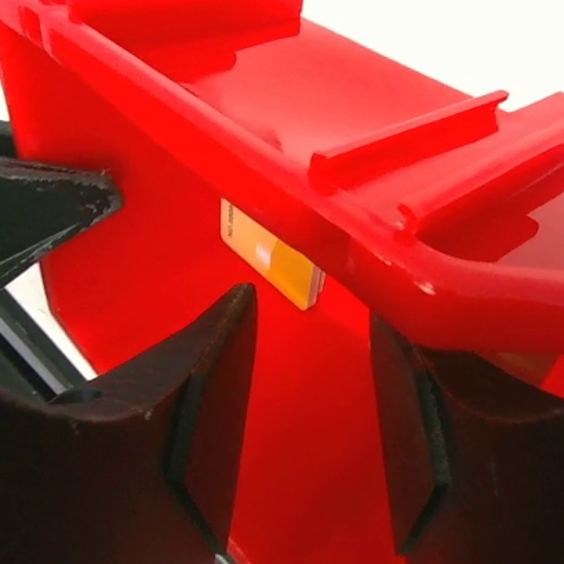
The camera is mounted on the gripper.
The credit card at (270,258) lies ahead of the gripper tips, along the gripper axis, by 40 mm.
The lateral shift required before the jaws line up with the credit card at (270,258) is 16 mm to the left.
